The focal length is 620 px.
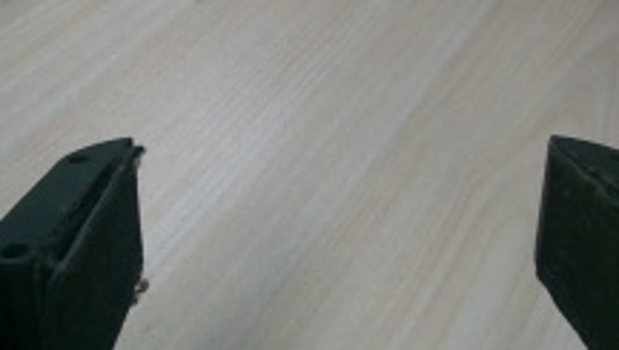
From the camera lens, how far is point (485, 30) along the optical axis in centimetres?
23.3

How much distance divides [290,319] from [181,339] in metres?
0.028

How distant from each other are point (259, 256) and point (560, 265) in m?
0.089

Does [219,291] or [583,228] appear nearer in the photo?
[583,228]

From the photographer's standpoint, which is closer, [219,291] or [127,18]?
[219,291]

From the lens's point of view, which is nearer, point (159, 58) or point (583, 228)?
point (583, 228)

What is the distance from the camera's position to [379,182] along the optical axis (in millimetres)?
189

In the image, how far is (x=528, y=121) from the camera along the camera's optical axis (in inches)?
8.47

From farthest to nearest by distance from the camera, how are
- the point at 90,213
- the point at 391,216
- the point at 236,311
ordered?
the point at 391,216 > the point at 236,311 > the point at 90,213

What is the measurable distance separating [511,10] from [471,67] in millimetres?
41

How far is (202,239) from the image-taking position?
0.166m

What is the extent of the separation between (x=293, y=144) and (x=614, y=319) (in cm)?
11.8

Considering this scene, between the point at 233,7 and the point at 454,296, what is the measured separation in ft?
0.385

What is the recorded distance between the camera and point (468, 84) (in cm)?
21.7

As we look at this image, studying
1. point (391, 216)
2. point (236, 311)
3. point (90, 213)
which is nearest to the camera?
point (90, 213)

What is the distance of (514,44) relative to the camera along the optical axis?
0.766ft

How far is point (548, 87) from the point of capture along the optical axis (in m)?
0.226

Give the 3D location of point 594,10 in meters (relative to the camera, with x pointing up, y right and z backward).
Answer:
(0.068, 0.118, -0.256)

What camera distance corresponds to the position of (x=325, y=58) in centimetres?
20.7

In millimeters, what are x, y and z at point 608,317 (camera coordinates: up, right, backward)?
(-19, 39, -84)

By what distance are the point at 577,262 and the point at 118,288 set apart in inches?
2.58

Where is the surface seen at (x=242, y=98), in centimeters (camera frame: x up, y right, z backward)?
(2.4, -2.1, -19.1)

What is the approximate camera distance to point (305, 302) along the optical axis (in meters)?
0.165
